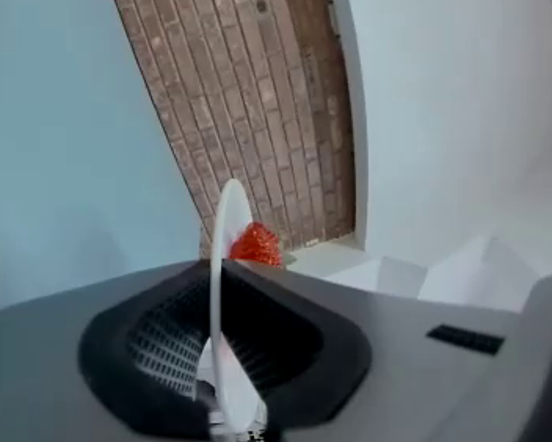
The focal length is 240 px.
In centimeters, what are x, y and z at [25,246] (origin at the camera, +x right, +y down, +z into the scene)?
(-24.3, 4.7, 16.4)

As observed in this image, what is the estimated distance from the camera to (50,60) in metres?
0.186

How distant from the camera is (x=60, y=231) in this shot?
0.217 m

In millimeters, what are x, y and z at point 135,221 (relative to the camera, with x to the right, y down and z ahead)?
(-267, 14, 414)

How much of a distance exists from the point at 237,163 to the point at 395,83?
604 mm

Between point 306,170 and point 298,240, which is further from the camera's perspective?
point 298,240

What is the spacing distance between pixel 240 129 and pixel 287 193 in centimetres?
34.2

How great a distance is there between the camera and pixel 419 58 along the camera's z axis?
63.2 centimetres

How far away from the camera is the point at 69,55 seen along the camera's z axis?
0.227 metres

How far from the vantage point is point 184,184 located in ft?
2.634

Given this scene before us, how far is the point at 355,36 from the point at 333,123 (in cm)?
32.3

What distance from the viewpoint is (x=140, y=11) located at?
42.1 centimetres

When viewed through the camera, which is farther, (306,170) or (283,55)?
(306,170)

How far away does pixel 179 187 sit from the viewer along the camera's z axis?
0.750m

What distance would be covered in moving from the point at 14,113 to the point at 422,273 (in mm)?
1315

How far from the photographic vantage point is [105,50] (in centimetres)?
34.3

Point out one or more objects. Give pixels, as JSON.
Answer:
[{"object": "strawberries", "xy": [257, 243]}, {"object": "plate", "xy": [221, 254]}]
